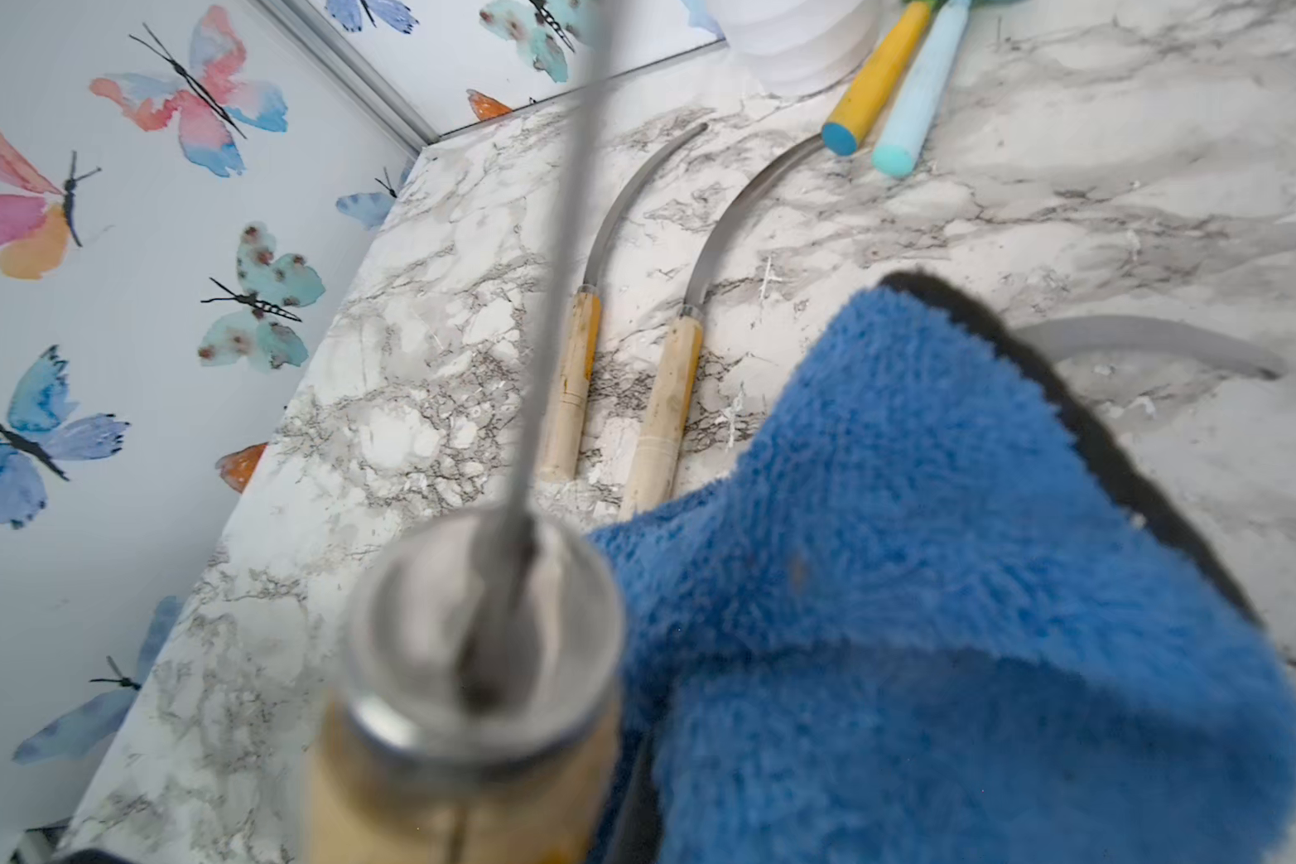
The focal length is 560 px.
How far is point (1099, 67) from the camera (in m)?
0.30
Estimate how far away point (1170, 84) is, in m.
0.28
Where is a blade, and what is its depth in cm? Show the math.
Position in the image: (811, 142)
Edges: (683, 299), (804, 139)
Apparent size = √((804 - 683)² + (299 - 139)²) = 201 px
Real size ≈ 13.1 cm
Distance from the camera = focal length · real size / apparent size = 560 · 13.1 / 201 = 36.5 cm
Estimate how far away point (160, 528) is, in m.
0.53
